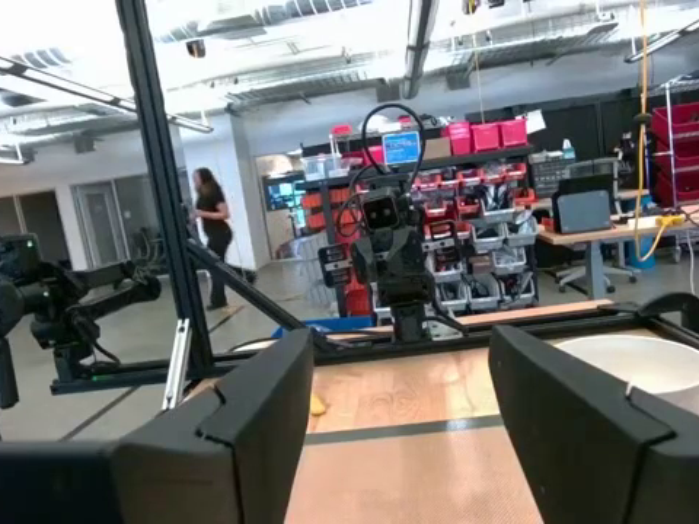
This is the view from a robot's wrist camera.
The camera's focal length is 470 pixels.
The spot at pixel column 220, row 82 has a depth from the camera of 4.89 m.
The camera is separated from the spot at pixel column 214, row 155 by 5.39 m.
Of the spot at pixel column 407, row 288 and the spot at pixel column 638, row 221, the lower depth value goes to the spot at pixel column 407, row 288.
